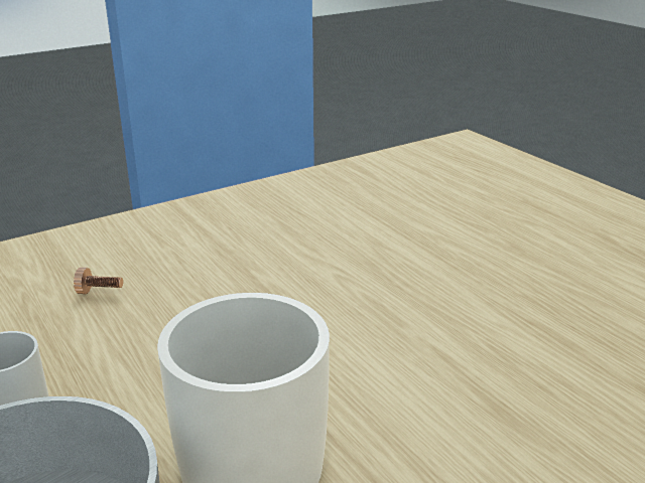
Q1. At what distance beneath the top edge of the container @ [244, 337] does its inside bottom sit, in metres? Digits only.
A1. 0.078

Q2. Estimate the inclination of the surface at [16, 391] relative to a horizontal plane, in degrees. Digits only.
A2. 90

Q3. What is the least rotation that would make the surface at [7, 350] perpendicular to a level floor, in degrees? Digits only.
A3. 0

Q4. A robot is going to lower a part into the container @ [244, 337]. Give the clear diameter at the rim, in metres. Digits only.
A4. 0.070

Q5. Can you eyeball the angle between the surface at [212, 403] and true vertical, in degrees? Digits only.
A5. 0

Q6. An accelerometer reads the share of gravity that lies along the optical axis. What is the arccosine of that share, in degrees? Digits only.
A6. 62

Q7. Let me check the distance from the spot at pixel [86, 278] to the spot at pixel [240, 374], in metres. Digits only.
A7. 0.186

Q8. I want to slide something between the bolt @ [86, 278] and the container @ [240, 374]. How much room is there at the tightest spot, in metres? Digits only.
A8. 0.160

